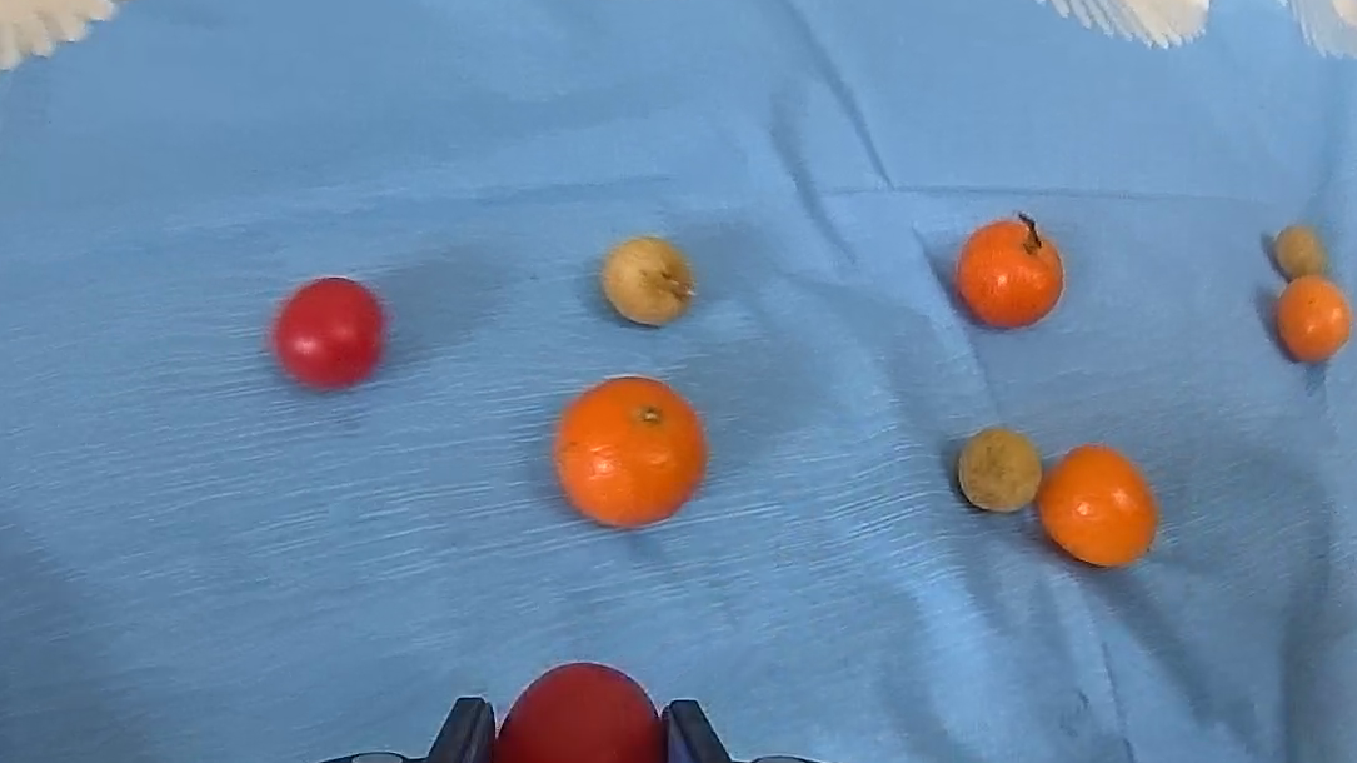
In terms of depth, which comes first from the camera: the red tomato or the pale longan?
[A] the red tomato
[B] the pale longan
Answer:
A
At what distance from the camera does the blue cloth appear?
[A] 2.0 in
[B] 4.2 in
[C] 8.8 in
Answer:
C
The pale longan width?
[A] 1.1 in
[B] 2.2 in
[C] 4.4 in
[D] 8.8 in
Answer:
A
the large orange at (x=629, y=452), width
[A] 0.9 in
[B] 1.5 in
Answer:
B
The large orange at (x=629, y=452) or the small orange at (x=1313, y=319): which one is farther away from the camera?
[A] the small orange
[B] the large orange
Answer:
A
